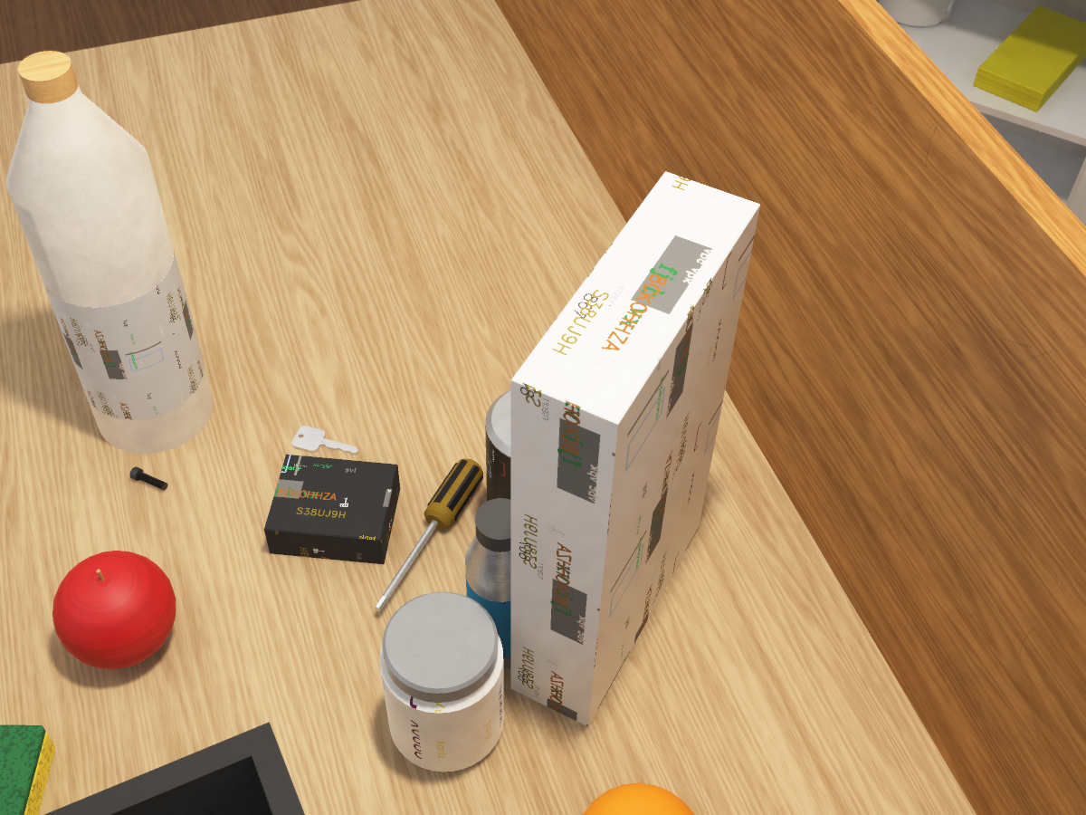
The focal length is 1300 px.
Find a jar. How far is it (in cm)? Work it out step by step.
Location: (442, 681)
Edge pixels: (383, 683), (503, 680)
Apparent size = √((503 - 383)² + (683 - 680)²) = 120 px
Physical size ≈ 6.9 cm
Depth = focal length × physical size / apparent size = 1300 × 6.9 / 120 = 74.8 cm
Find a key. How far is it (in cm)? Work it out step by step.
Location: (318, 440)
Edge pixels: (295, 436), (358, 451)
Apparent size = √((358 - 295)² + (451 - 436)²) = 65 px
Physical size ≈ 5.0 cm
Depth = focal length × physical size / apparent size = 1300 × 5.0 / 65 = 100.0 cm
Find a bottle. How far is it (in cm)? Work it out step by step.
Location: (107, 263)
Edge pixels: (40, 275), (167, 227)
Apparent size = √((167 - 40)² + (275 - 227)²) = 136 px
Physical size ≈ 8.5 cm
Depth = focal length × physical size / apparent size = 1300 × 8.5 / 136 = 81.2 cm
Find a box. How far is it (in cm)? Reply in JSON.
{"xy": [620, 439], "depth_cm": 61.5}
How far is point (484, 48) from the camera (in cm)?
131.3
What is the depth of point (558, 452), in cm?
63.8
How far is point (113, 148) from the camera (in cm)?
79.6
